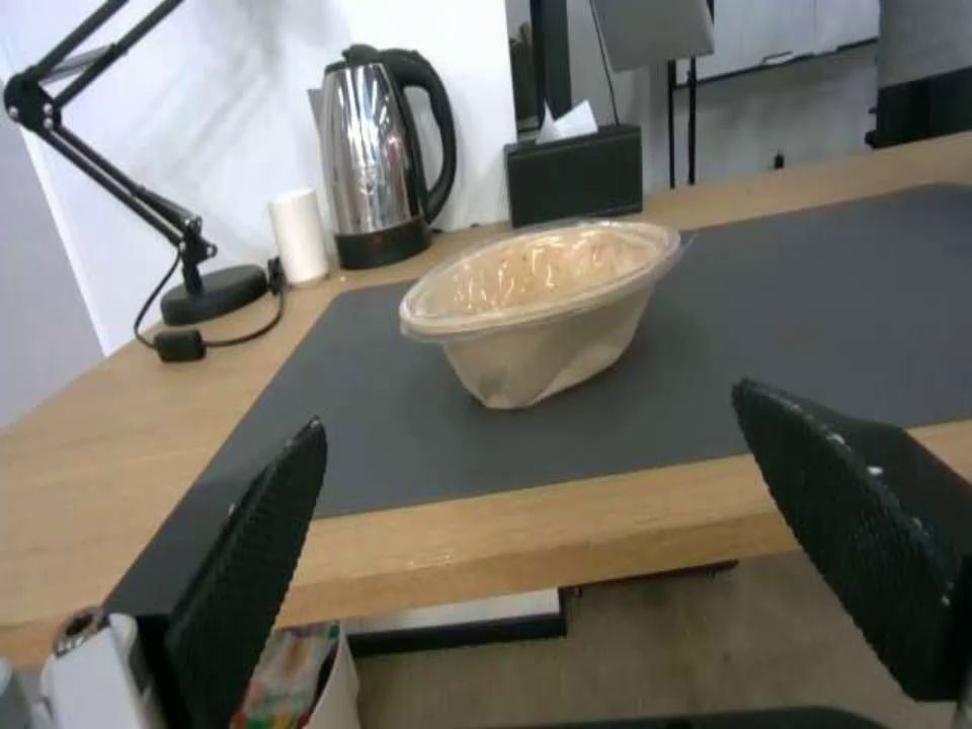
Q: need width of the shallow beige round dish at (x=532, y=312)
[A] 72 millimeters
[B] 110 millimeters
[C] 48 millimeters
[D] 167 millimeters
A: D
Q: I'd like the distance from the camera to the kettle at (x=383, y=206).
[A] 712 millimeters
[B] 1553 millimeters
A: A
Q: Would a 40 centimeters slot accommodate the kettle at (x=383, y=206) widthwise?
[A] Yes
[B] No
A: A
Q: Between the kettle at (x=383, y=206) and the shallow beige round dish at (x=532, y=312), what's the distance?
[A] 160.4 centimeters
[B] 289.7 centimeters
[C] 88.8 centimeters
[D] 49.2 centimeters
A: D
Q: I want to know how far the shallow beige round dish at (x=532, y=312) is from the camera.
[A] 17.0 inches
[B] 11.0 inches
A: B
